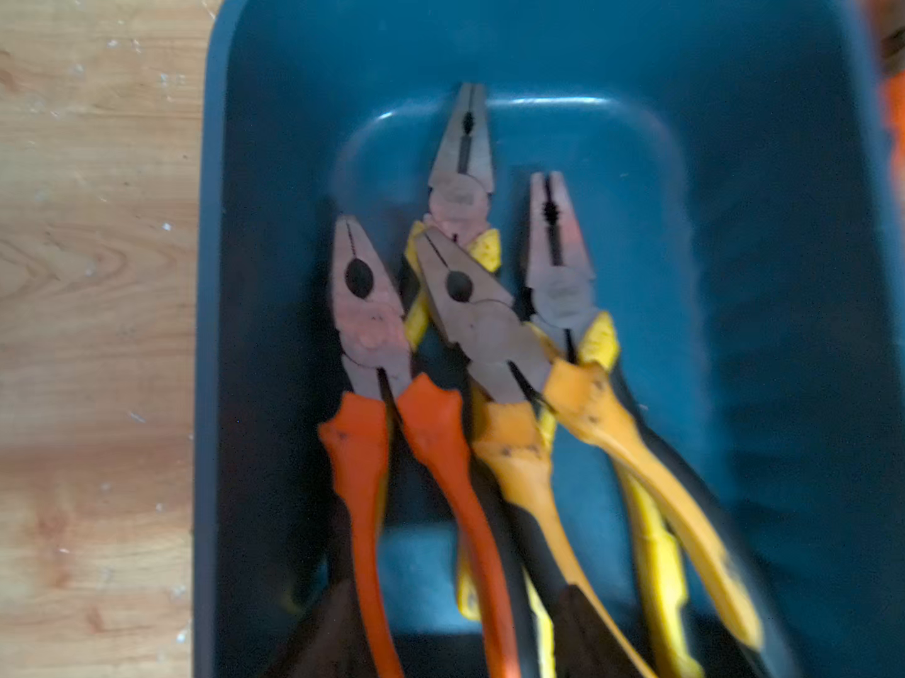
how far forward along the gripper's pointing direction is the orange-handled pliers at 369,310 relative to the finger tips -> about 6.3 cm
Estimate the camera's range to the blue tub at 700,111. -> about 14.6 cm
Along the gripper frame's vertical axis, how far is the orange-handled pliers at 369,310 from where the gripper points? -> up 4.3 cm
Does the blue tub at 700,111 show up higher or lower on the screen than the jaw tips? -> higher
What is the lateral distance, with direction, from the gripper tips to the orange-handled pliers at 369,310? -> left 2.3 cm
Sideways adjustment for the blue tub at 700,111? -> right 8.9 cm
